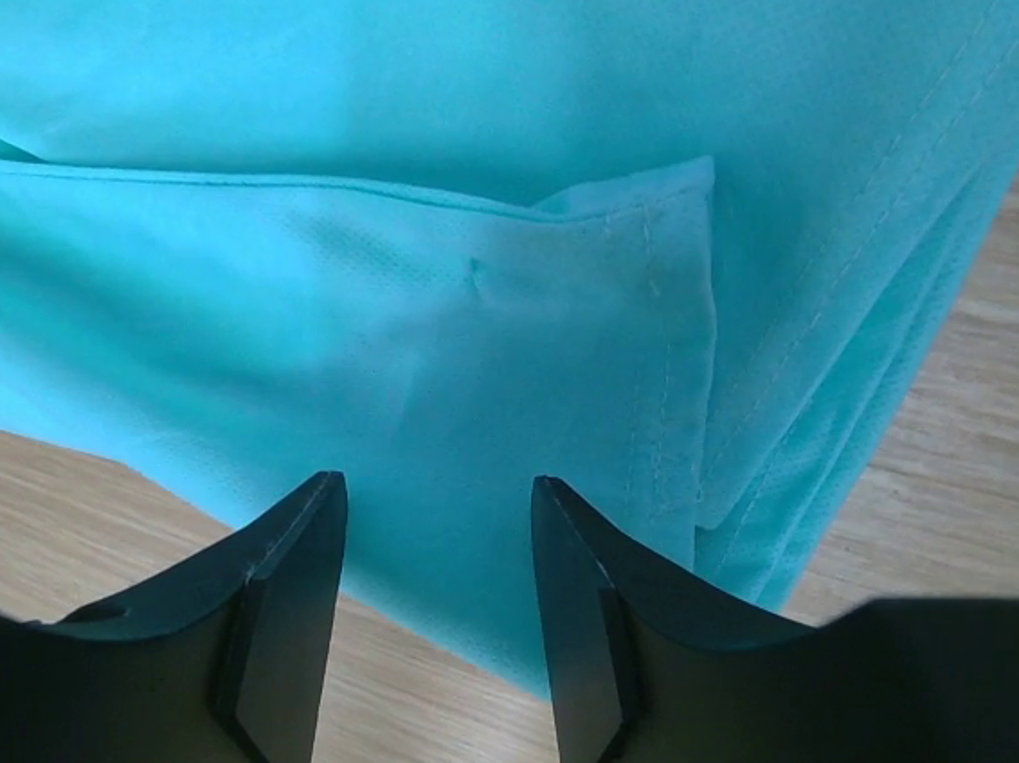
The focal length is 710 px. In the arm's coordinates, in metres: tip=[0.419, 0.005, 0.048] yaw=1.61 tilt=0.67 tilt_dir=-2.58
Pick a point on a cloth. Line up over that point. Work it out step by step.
Cloth: pixel (450, 238)
Spot straight below the gripper: (469, 453)
Gap right in the image: about -0.005 m
Gap up in the image: about 0.050 m
Image right, in the arm's axes = (cos(yaw), sin(yaw)) = (cos(1.61), sin(1.61)) = (-0.039, 0.999)
Image up, in the arm's axes = (-sin(yaw), cos(yaw)) = (-0.999, -0.039)
Move = gap right * image right + gap up * image up = -0.005 * (-0.039, 0.999) + 0.050 * (-0.999, -0.039) = (-0.050, -0.007) m
New position = tip + move = (0.419, 0.005) + (-0.050, -0.007) = (0.369, -0.002) m
Distance to move = sqrt((-0.050)^2 + (-0.007)^2) = 0.050 m
Lined up before the move (within 0.02 m)? 0.050 >= 0.02, so no
